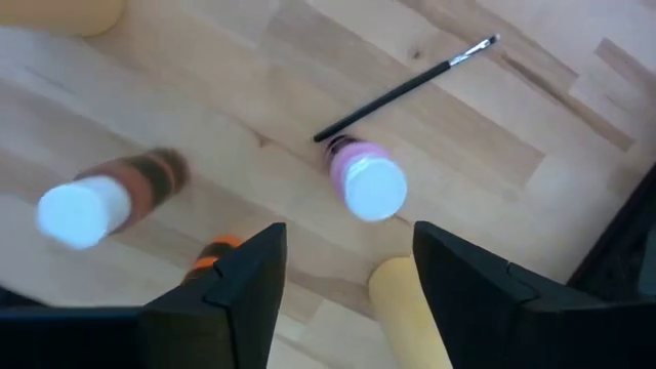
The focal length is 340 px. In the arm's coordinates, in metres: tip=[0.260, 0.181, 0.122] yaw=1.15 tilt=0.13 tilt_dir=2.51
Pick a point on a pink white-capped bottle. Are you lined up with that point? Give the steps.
Pink white-capped bottle: at (371, 187)
Spot straight below the gripper: (349, 208)
Error right in the picture: about 0.009 m
Error up in the picture: about 0.009 m
Picture right, in the arm's axes = (cos(yaw), sin(yaw)) = (cos(1.15), sin(1.15)) = (0.408, 0.913)
Picture up, in the arm's axes = (-sin(yaw), cos(yaw)) = (-0.913, 0.408)
Move = error right * picture right + error up * picture up = 0.009 * (0.408, 0.913) + 0.009 * (-0.913, 0.408) = (-0.005, 0.012) m
Goal = tip + move = (0.260, 0.181) + (-0.005, 0.012) = (0.255, 0.193) m
Distance to move = sqrt((-0.005)^2 + 0.012^2) = 0.013 m
Lined up (within 0.02 m)? 0.013 < 0.02, so yes
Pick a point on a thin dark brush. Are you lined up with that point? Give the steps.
Thin dark brush: at (404, 87)
Spot straight below the gripper: (349, 208)
Error right in the picture: about 0.046 m
Error up in the picture: about 0.054 m
Picture right, in the arm's axes = (cos(yaw), sin(yaw)) = (cos(1.15), sin(1.15)) = (0.408, 0.913)
Picture up, in the arm's axes = (-sin(yaw), cos(yaw)) = (-0.913, 0.408)
Move = error right * picture right + error up * picture up = 0.046 * (0.408, 0.913) + 0.054 * (-0.913, 0.408) = (-0.031, 0.064) m
Goal = tip + move = (0.260, 0.181) + (-0.031, 0.064) = (0.229, 0.245) m
Distance to move = sqrt((-0.031)^2 + 0.064^2) = 0.071 m
Lined up (within 0.02 m)? 0.071 >= 0.02, so no
